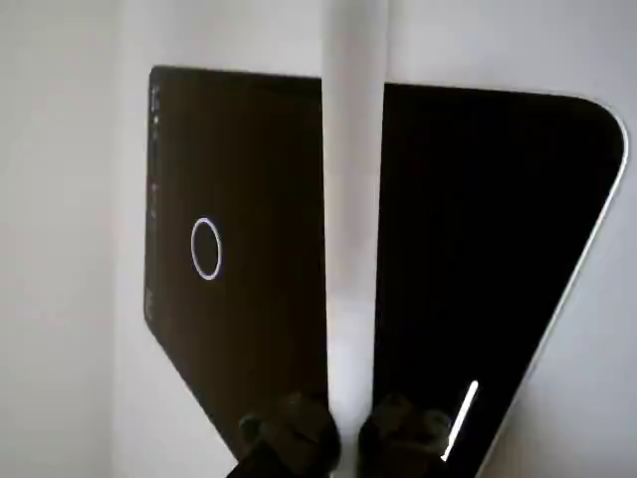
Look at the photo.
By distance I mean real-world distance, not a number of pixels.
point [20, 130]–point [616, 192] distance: 41 cm
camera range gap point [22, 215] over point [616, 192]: 27 cm
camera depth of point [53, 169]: 34 cm
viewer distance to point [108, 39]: 32 cm
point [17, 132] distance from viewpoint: 31 cm
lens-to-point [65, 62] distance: 31 cm
